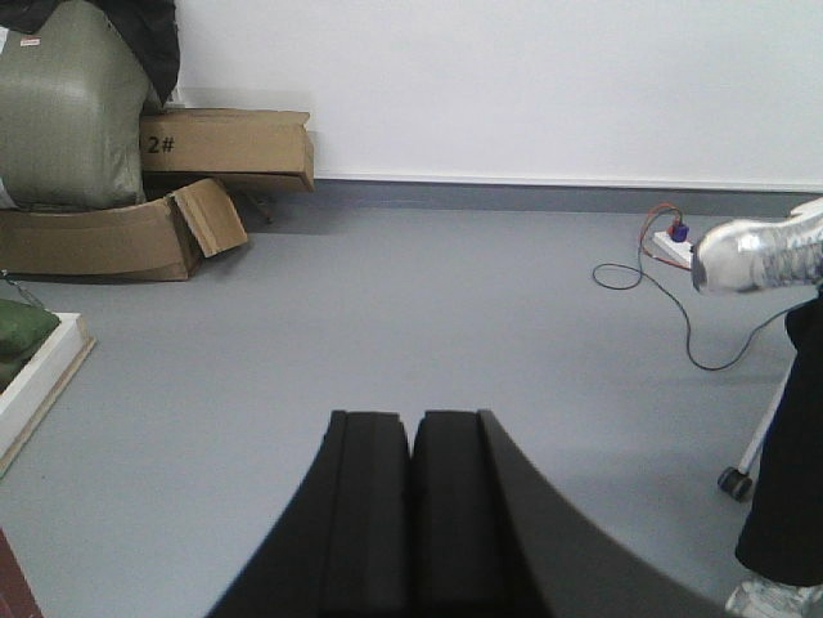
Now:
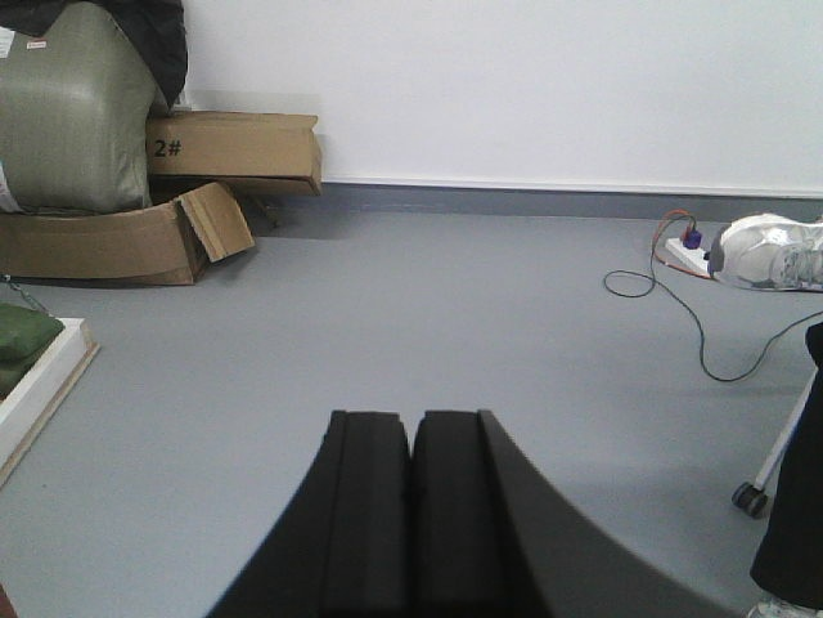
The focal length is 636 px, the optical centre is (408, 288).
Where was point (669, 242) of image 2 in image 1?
[656, 236]
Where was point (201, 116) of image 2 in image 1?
[193, 113]
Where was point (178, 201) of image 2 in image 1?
[171, 197]
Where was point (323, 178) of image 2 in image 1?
[315, 174]
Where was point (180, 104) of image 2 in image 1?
[173, 102]
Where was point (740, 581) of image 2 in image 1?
[724, 560]
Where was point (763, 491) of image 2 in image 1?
[747, 474]
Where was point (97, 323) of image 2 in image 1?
[92, 318]
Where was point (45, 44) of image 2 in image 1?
[38, 41]
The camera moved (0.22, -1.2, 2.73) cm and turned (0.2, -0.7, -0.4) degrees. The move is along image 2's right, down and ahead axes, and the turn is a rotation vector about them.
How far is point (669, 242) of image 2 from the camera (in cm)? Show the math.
Same point in image 1: (656, 236)
Lens distortion: small
With the camera's turn undone = (656, 236) rotated by (-0.2, 0.7, 0.4) degrees = (665, 240)
Shift in x = 665 - 669 = -4 px, too small to triangulate
Depth by eye ~ 217.6 cm
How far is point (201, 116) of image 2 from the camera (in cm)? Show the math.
Same point in image 1: (193, 113)
Lens distortion: small
With the camera's turn undone = (193, 113) rotated by (-0.2, 0.7, 0.4) degrees = (203, 115)
Shift in x = 203 - 201 = 2 px, too small to triangulate
Depth by eye ~ 211.7 cm
